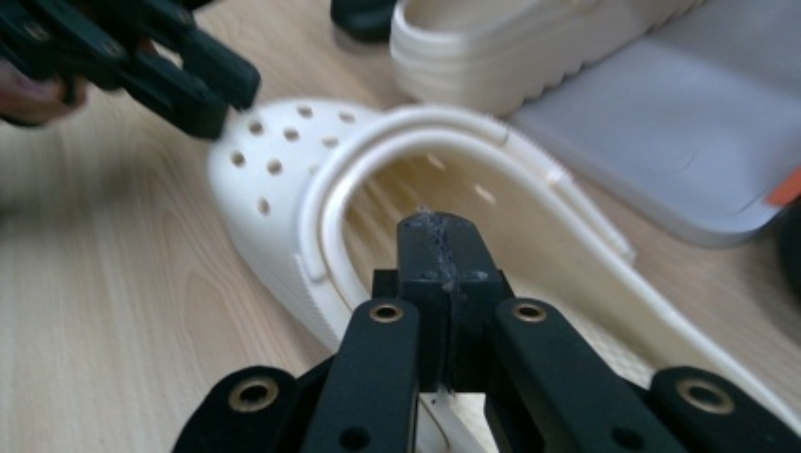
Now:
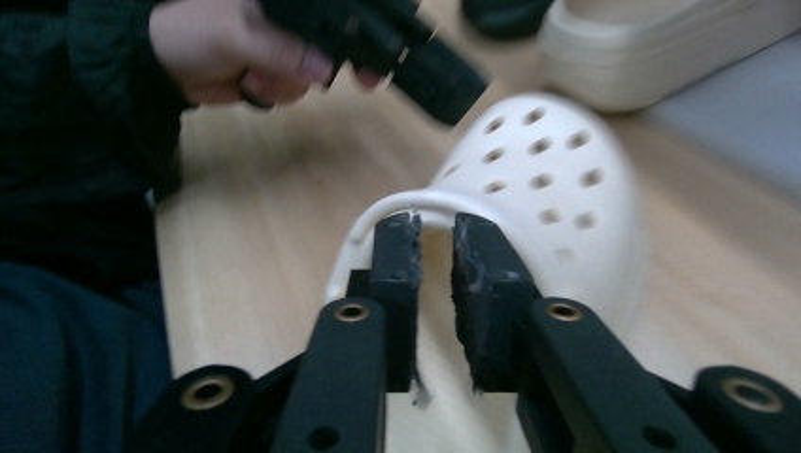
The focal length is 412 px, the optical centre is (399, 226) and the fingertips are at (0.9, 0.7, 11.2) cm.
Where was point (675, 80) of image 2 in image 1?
[526, 87]
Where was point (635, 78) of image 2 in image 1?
[483, 86]
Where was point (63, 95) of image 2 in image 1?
out of view
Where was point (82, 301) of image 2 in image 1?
out of view
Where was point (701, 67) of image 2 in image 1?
[554, 71]
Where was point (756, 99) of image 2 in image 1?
[608, 104]
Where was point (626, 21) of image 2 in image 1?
[463, 26]
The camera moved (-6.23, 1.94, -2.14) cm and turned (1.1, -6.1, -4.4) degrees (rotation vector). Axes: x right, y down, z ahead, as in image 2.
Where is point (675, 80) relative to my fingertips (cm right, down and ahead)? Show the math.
Match in image 1: (526, 87)
Lens distortion: small
Corrected for the turn = (526, 87) rotated by (-1.1, 6.1, 4.4) degrees = (585, 102)
Parallax in x = 585 - 675 = -90 px
Pixels from centre = 585 - 399 = 186 px
Depth = (focal length · move right - pixels from centre · move ahead) / parallax = (412 · (-6.23) - 186 · (-2.14)) / (-90) = (-2566.76 - (-398.04)) / (-90) = -2168.72 / (-90) = 24.1 cm
Right of the camera ≈ 16.3 cm
Down from the camera ≈ -8.6 cm
From the fingertips = (right, down, depth) - fingertips = (16.3, -8.6, 24.1) - (0.9, 0.7, 11.2) = (15.4, -9.3, 12.9) cm
Between the fingers? no
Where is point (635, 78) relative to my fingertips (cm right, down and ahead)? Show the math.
Match in image 1: (483, 86)
Lens distortion: small
Corrected for the turn = (483, 86) rotated by (-1.1, 6.1, 4.4) degrees = (540, 100)
Parallax in x = 540 - 635 = -95 px
Pixels from centre = 540 - 399 = 141 px
Depth = (focal length · move right - pixels from centre · move ahead) / parallax = (412 · (-6.23) - 141 · (-2.14)) / (-95) = (-2566.76 - (-301.74)) / (-95) = -2265.02 / (-95) = 23.8 cm
Right of the camera ≈ 13.7 cm
Down from the camera ≈ -8.7 cm
From the fingertips = (right, down, depth) - fingertips = (13.7, -8.7, 23.8) - (0.9, 0.7, 11.2) = (12.8, -9.4, 12.6) cm
Between the fingers? no
